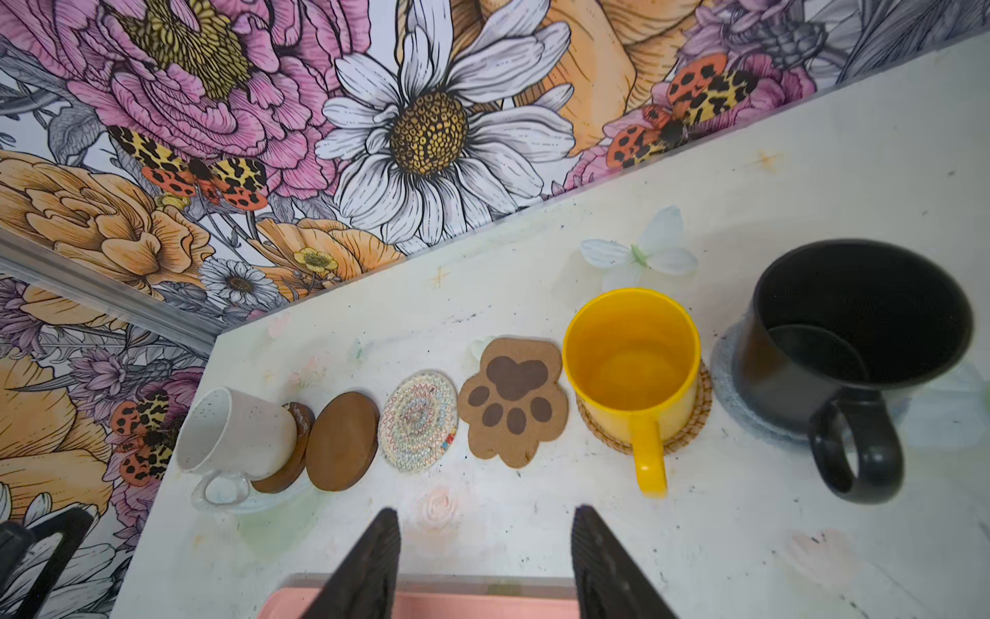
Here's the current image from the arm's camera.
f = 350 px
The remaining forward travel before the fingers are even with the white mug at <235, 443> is 224 mm.
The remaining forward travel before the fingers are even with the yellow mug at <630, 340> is 184 mm.
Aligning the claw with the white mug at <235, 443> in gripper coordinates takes 267 mm to the left and 186 mm down.
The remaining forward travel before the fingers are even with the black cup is 132 mm.
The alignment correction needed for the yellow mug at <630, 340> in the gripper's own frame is 122 mm to the right and 48 mm down.
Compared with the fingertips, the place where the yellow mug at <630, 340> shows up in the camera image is higher.
